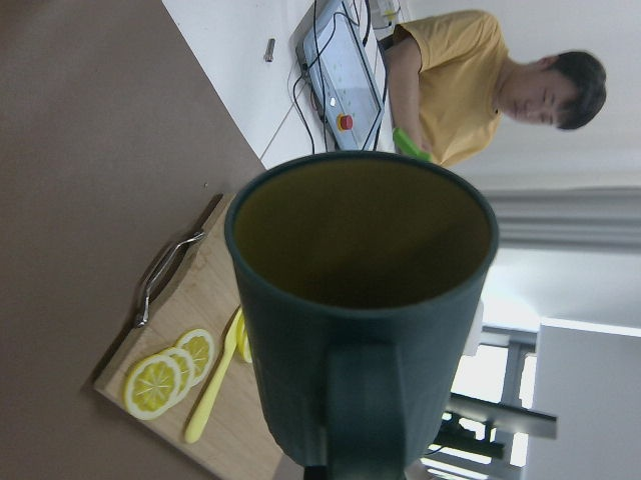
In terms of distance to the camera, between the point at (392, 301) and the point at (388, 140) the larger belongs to the point at (388, 140).
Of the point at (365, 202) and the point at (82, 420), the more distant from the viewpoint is the point at (82, 420).
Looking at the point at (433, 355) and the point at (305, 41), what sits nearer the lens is the point at (433, 355).
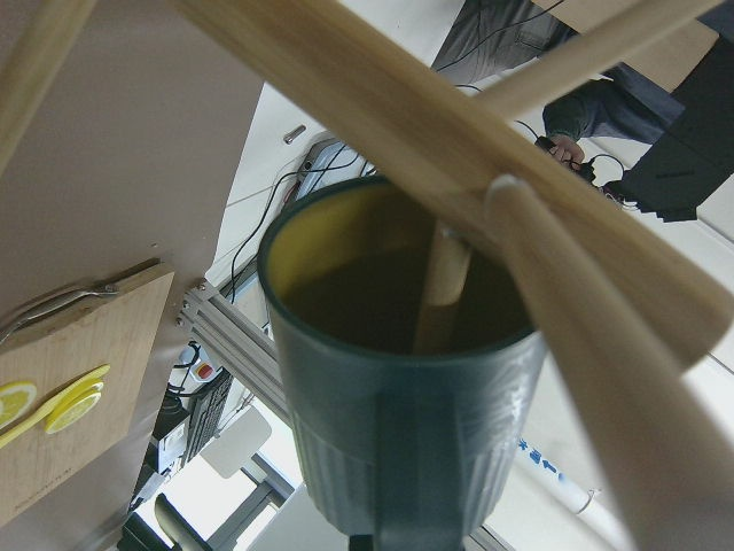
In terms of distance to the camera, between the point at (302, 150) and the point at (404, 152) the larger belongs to the point at (302, 150).
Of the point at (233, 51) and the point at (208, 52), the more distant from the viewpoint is the point at (208, 52).
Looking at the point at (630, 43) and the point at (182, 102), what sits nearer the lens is the point at (630, 43).
